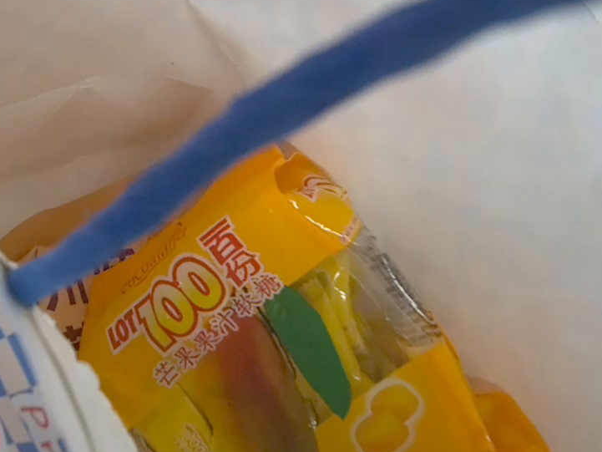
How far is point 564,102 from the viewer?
18.7cm

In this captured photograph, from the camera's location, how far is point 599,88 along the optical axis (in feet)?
0.613

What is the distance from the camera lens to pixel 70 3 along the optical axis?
13.9cm

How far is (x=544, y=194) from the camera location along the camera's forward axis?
193 millimetres

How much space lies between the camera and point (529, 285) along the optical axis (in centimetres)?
19.9

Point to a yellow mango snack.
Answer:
(295, 396)
